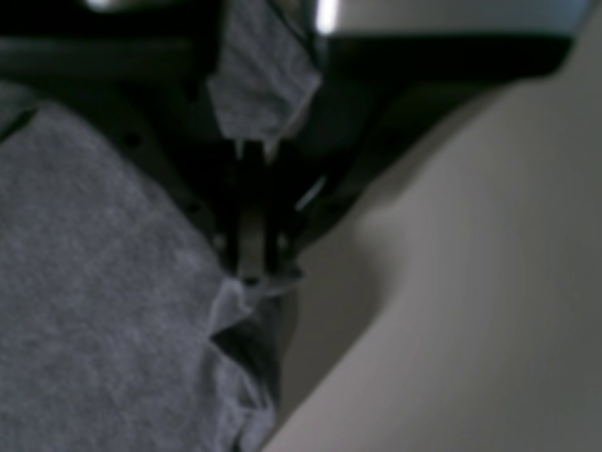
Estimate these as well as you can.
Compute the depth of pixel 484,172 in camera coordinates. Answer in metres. 0.168 m
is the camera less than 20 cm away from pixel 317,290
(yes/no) yes
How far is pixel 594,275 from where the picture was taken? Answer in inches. 6.3 in
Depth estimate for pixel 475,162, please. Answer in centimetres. 16.8 cm
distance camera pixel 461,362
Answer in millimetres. 158 mm
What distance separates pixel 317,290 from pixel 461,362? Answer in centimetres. 6.7 cm
